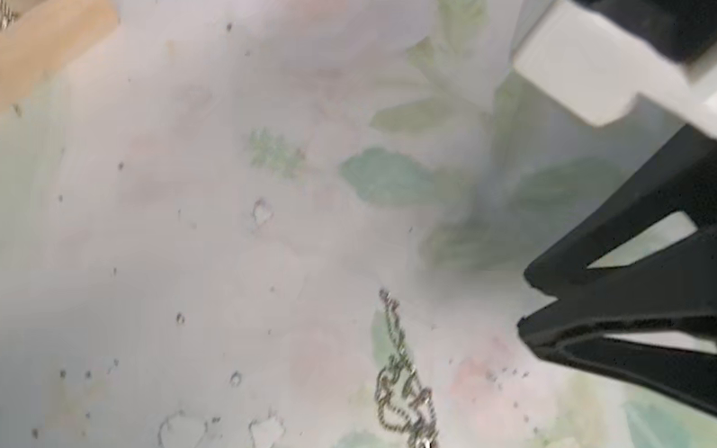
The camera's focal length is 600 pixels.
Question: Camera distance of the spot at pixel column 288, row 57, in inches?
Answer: 12.6 inches

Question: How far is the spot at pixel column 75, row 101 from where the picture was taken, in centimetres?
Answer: 29.8 centimetres

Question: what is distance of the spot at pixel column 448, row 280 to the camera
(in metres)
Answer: 0.291 metres

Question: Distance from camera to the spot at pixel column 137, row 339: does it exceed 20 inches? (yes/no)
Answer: no

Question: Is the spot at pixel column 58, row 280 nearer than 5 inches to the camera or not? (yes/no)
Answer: no

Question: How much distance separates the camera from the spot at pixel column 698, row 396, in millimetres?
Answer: 180 millimetres

